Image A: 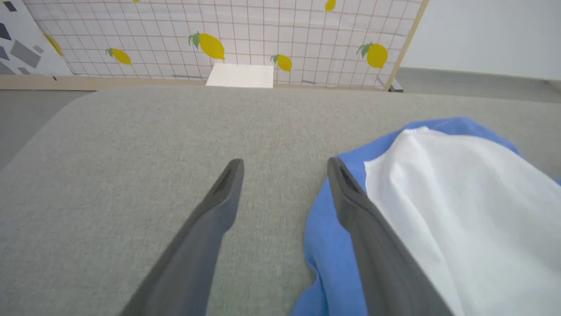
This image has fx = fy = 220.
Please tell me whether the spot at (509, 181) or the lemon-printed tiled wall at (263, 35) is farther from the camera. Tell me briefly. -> The lemon-printed tiled wall at (263, 35) is further away.
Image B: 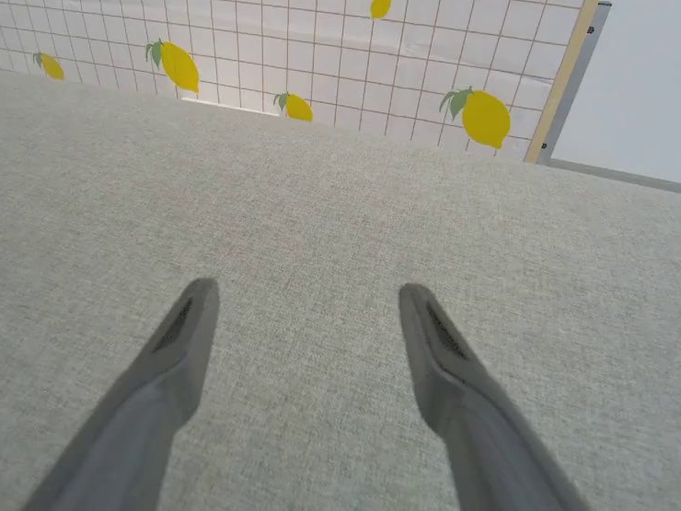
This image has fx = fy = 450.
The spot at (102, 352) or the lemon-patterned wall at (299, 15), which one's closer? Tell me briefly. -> The spot at (102, 352) is closer to the camera.
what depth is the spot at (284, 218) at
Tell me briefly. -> Approximately 220 mm.
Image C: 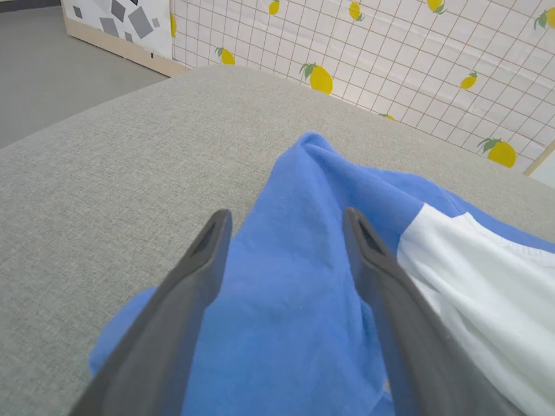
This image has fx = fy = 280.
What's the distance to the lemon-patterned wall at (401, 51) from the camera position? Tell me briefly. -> I'd estimate 737 mm.
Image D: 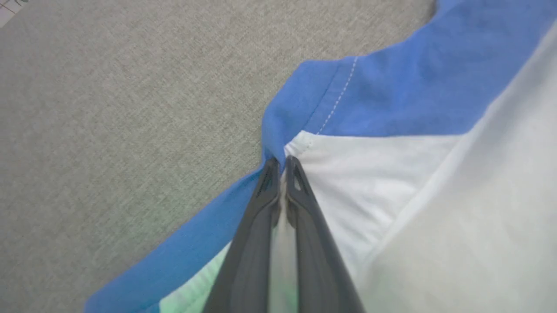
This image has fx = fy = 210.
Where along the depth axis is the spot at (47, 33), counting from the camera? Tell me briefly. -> Looks like 120 mm.
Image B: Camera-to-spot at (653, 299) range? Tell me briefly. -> 204 mm or so.
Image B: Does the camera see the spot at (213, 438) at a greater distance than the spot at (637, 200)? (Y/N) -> N
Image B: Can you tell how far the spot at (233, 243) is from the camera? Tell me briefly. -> Close to 200 mm.
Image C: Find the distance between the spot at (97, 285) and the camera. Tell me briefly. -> 154 mm, roughly.
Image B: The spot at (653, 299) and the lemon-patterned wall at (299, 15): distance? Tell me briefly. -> Looks like 713 mm.
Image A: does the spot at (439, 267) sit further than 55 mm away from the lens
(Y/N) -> Y
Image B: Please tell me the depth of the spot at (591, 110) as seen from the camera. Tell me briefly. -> Roughly 878 mm from the viewpoint.
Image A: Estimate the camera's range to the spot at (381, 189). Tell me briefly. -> Roughly 182 mm from the viewpoint.
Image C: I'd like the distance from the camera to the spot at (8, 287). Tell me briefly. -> 147 mm or so.
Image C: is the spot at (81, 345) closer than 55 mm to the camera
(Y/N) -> N
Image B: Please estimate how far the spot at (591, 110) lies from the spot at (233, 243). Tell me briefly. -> Approximately 886 mm.
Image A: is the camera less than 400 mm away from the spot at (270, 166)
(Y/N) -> Y
